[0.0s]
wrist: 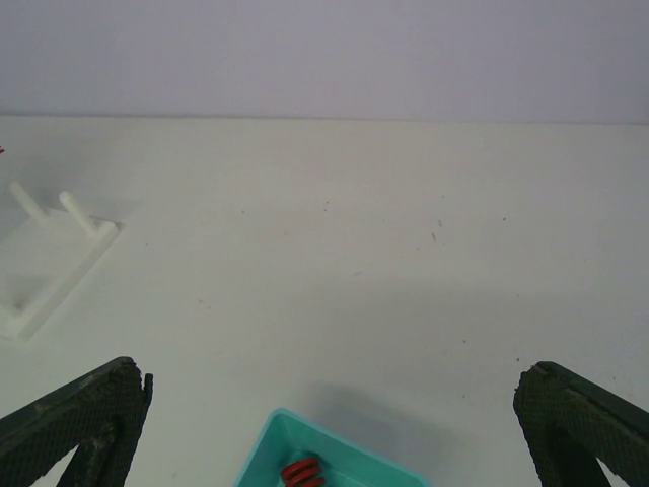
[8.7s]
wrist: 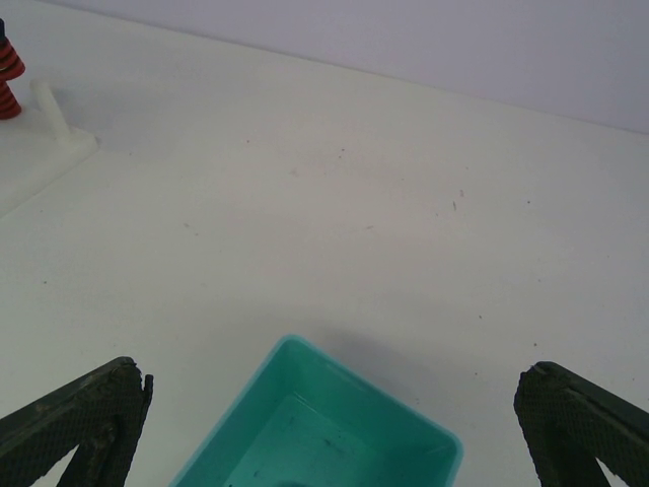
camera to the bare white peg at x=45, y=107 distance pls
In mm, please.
394
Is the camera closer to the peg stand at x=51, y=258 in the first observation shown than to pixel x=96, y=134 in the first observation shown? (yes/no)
yes
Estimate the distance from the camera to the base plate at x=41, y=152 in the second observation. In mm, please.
383
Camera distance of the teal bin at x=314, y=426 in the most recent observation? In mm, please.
257
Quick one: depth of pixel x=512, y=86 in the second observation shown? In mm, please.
509
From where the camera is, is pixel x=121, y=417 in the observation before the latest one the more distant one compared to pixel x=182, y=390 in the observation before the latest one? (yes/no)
no
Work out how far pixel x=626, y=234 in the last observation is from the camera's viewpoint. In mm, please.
403
